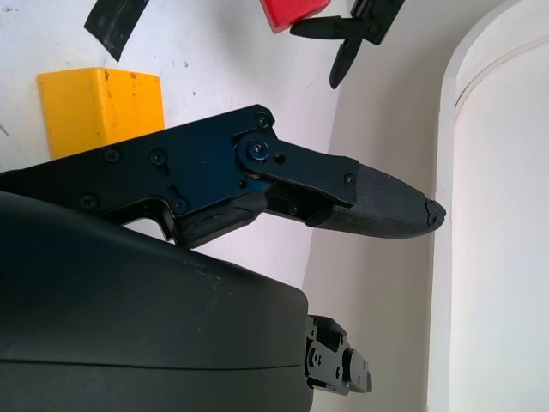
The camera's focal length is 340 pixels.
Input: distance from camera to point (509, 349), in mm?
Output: 772 millimeters
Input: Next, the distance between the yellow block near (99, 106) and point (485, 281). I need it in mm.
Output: 930 millimeters
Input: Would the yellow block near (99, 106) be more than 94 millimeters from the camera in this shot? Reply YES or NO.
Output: YES
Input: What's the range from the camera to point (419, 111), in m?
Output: 1.035 meters
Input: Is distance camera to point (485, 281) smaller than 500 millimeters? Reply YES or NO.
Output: NO
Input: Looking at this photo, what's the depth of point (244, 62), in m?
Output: 0.395 meters
